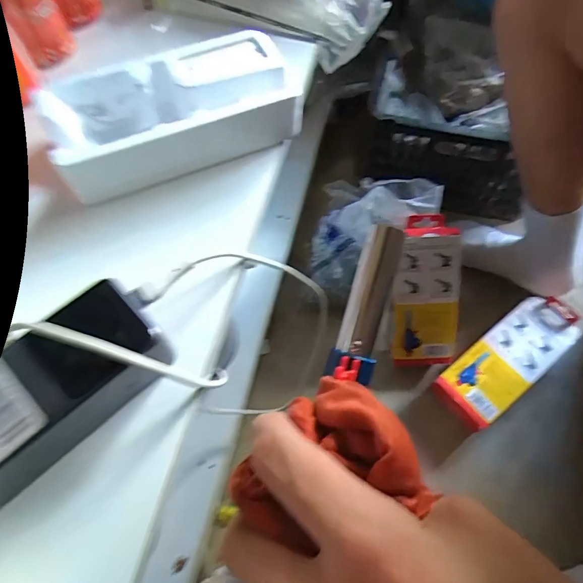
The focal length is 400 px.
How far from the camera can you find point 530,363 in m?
0.56

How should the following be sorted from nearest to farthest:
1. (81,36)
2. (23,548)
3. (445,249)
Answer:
(23,548) → (81,36) → (445,249)

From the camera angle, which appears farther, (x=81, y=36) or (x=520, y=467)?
(x=520, y=467)

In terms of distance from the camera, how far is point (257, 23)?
0.40m

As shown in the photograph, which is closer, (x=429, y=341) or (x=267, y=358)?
(x=429, y=341)

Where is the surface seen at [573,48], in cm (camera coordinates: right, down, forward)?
(24.9, -21.5, 35.4)

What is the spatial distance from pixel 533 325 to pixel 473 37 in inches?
18.47

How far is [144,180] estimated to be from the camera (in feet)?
1.01

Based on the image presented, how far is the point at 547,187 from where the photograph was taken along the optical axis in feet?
1.63

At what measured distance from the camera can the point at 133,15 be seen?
16.29 inches

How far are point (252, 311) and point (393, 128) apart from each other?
1.131ft

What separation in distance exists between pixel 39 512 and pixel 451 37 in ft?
2.64

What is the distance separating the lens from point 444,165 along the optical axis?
65.2 centimetres

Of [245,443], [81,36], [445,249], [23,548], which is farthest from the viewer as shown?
[245,443]

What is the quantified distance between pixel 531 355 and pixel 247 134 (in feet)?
1.64

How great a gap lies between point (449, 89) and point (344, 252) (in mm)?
327

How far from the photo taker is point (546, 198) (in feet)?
1.67

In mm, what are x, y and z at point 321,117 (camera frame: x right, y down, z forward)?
(48, -279, 641)

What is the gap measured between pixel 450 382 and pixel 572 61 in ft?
1.28

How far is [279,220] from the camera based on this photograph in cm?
65.7

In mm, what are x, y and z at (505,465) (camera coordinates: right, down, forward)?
(305, 247, 571)

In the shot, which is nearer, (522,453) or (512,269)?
(522,453)

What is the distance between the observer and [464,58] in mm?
638
